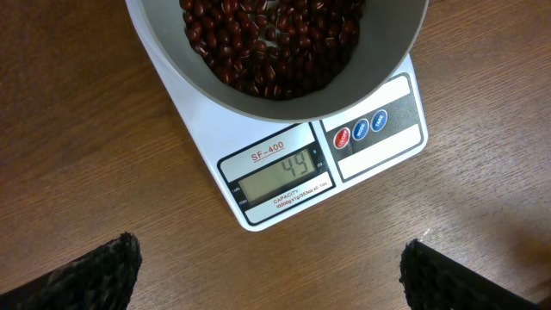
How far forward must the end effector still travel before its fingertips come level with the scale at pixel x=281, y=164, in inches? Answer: 3.9
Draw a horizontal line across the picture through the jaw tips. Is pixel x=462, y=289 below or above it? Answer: Below
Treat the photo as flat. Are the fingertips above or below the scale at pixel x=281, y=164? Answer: Below
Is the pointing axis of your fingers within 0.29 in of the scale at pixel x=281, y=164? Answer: No
